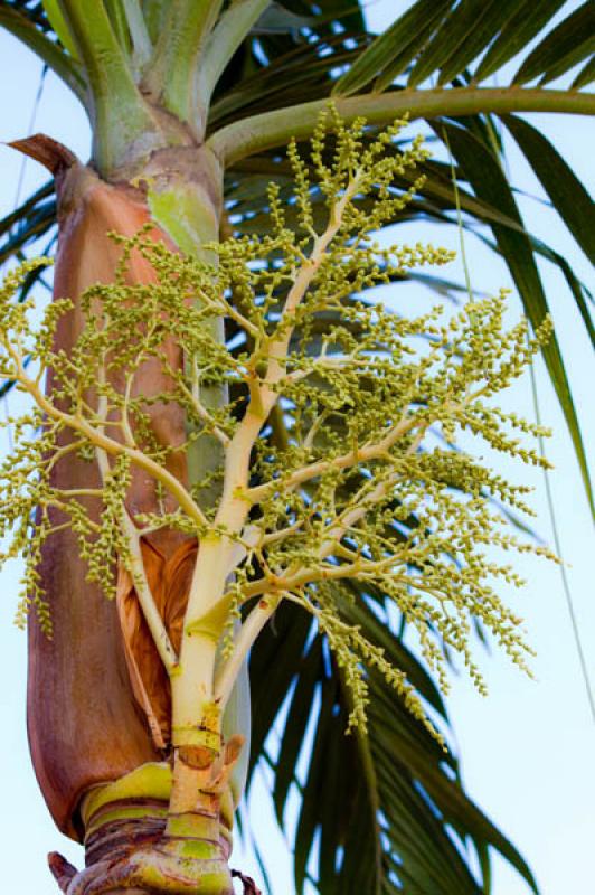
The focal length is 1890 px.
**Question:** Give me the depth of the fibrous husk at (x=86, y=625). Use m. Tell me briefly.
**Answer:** The range from the camera to the fibrous husk at (x=86, y=625) is 1.613 m.

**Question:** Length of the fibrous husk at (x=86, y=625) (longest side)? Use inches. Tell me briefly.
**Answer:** In real life, the fibrous husk at (x=86, y=625) is about 21.7 in long.

